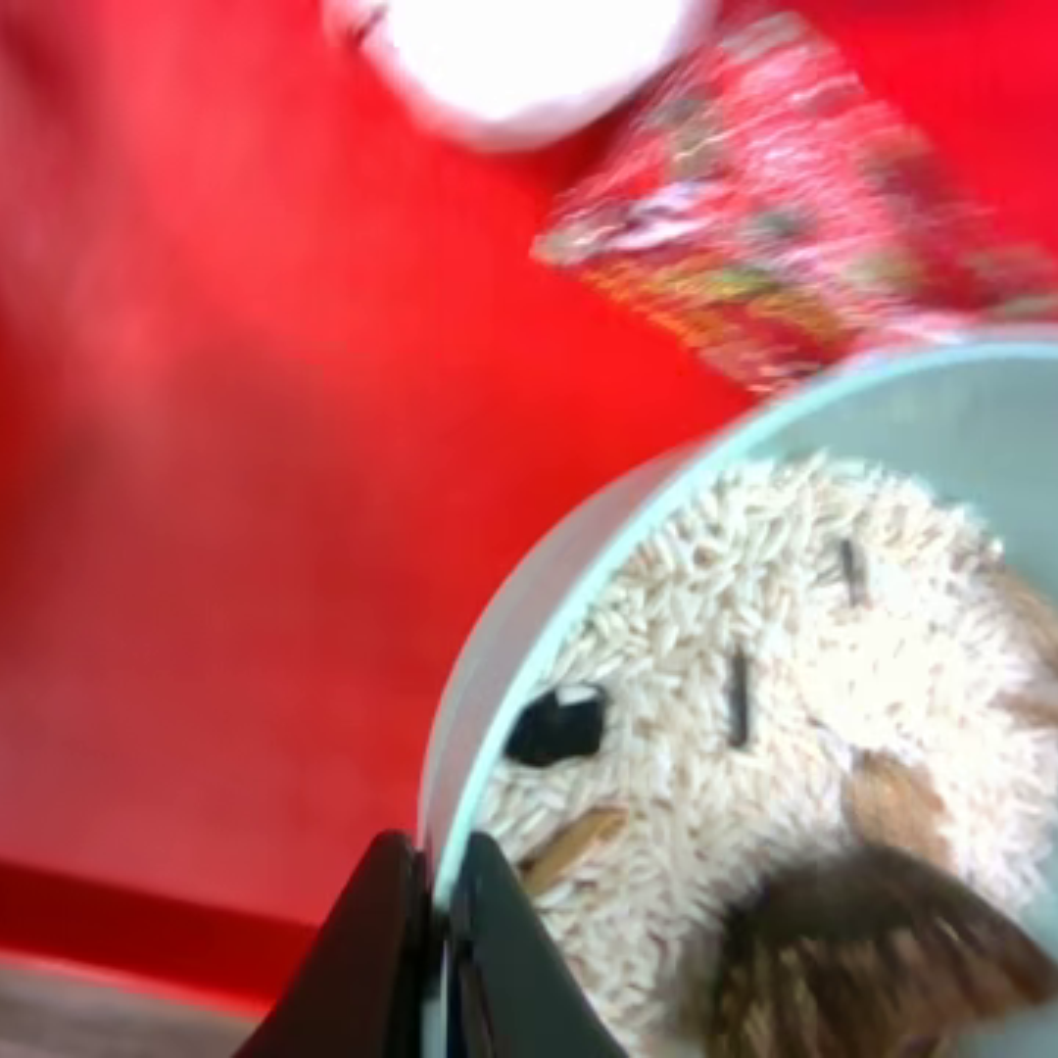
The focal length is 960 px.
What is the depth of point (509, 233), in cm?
19.0
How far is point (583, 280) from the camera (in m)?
0.190
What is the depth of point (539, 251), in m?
0.190
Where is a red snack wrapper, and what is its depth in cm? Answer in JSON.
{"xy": [771, 221], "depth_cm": 17.5}
